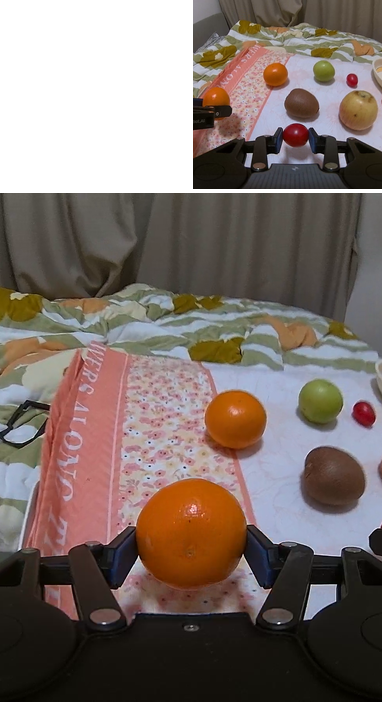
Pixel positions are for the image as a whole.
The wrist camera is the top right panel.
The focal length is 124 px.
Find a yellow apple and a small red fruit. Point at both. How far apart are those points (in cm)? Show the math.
Yellow apple: pixel (358, 110), depth ≈ 17.3 cm
Small red fruit: pixel (295, 137), depth ≈ 12.7 cm
Offset in the image plane ≈ 10.1 cm
Depth offset = 17.3 - 12.7 = 4.6 cm
Straight-line distance = √(offset in the image plane² + depth offset²) = √(10.1² + 4.6²) = 11.1 cm
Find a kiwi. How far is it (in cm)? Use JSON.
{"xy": [301, 103], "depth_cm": 21.1}
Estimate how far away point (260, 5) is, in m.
1.035
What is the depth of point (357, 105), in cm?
17.5
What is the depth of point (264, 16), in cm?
114.4
